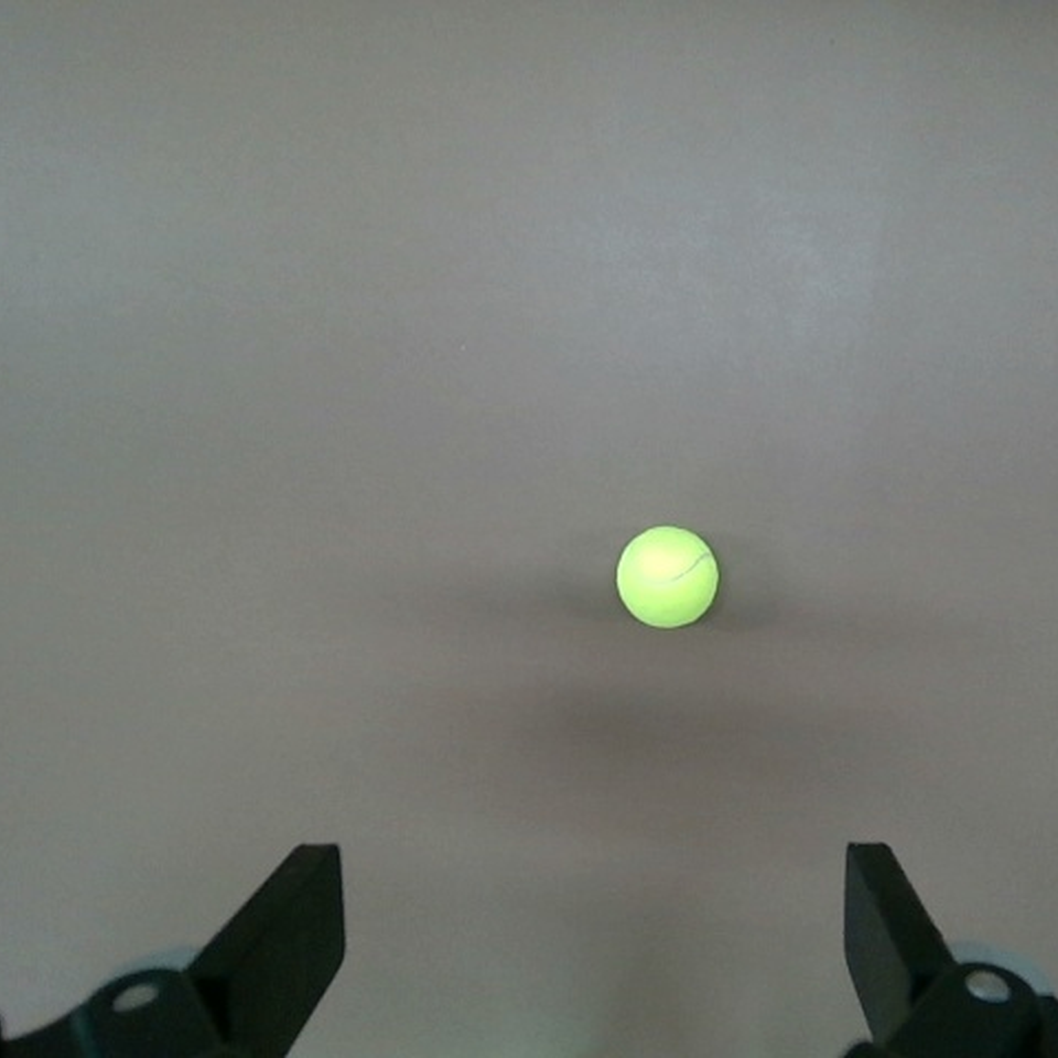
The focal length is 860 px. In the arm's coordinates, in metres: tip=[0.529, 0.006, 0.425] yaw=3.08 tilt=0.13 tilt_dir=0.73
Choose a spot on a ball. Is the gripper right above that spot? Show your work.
Ball: at (666, 574)
Where the gripper would land: (694, 516)
Offset right in the image ≈ -0.015 m
Offset up in the image ≈ -0.028 m
Image right, in the arm's axes = (cos(yaw), sin(yaw)) = (cos(3.08), sin(3.08)) = (-0.998, 0.062)
Image up, in the arm's axes = (-sin(yaw), cos(yaw)) = (-0.062, -0.998)
Move = offset right * image right + offset up * image up = -0.015 * (-0.998, 0.062) + (-0.028) * (-0.062, -0.998) = (0.017, 0.027) m
New position = tip + move = (0.529, 0.006) + (0.017, 0.027) = (0.546, 0.033) m
Distance to move = sqrt(0.017^2 + 0.027^2) = 0.032 m
Lined up (within 0.02 m)? 0.032 >= 0.02, so no
